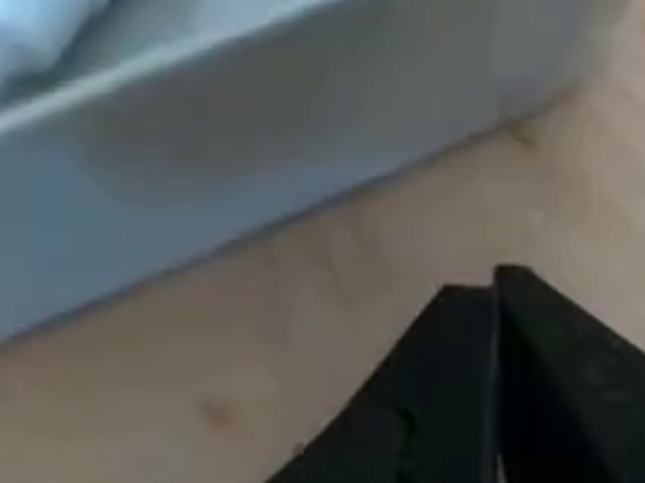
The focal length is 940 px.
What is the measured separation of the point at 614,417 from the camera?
0.070 metres

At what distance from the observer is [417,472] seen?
0.207ft

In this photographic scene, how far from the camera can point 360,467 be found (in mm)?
64

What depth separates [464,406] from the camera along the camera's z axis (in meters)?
0.073

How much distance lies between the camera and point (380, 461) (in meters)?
0.065

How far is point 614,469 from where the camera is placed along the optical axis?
2.52 inches

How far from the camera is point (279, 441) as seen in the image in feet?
0.416
